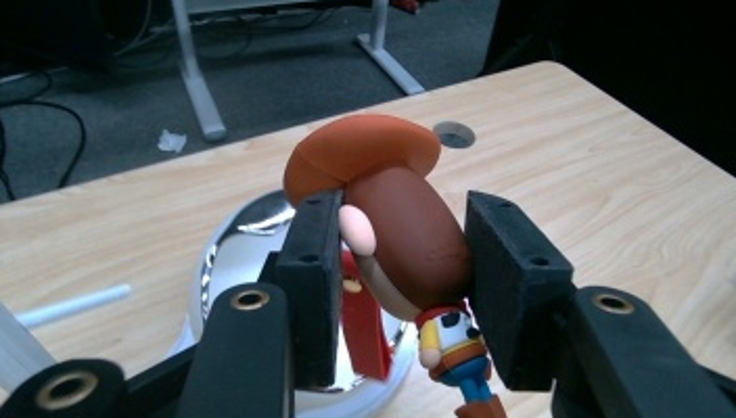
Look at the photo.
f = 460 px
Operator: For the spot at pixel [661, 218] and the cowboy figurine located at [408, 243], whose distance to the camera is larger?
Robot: the spot at pixel [661, 218]
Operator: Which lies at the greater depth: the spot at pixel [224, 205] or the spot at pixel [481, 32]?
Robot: the spot at pixel [481, 32]
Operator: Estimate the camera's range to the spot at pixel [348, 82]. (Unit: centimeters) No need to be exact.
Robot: 176 cm
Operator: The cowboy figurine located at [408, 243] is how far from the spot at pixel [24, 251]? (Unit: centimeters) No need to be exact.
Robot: 39 cm
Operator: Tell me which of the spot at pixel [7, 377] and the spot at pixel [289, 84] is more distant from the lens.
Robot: the spot at pixel [289, 84]
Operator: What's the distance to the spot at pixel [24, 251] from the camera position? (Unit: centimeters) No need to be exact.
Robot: 36 cm
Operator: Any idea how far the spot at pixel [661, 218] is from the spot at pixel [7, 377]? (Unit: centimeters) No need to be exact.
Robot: 52 cm
